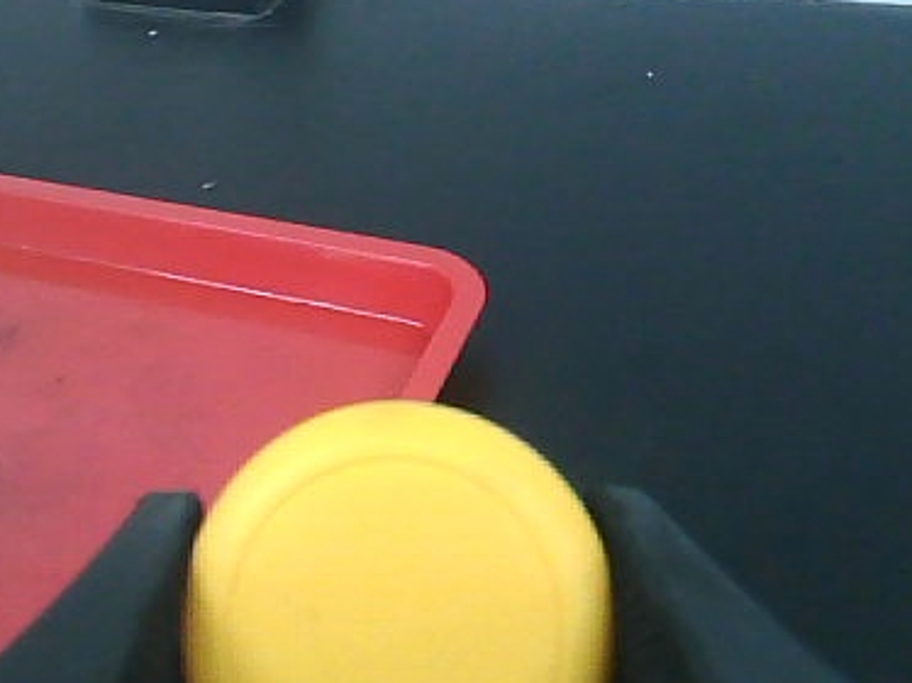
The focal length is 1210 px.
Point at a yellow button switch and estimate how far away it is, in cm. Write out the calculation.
Pixel: (401, 593)
Opposite edges: (190, 609), (609, 658)
Size in the image = √((609 - 190)² + (658 - 609)²) = 422 px
Real size ≈ 3.5 cm
Distance = focal length × real size / size in the image = 1210 × 3.5 / 422 = 10.0 cm
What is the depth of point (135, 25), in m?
0.864
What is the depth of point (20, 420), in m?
0.529
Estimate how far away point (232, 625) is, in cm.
9.9
